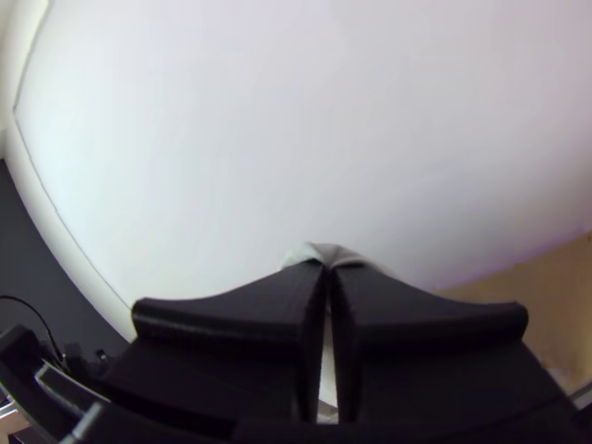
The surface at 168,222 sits 659 mm from the camera.
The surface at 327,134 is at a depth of 446 mm.
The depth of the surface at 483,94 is 337 mm.
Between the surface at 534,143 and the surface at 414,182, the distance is 239 mm.
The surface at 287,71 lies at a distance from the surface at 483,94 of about 319 mm.
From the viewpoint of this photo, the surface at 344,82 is 393 mm away.
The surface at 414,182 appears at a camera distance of 450 mm.
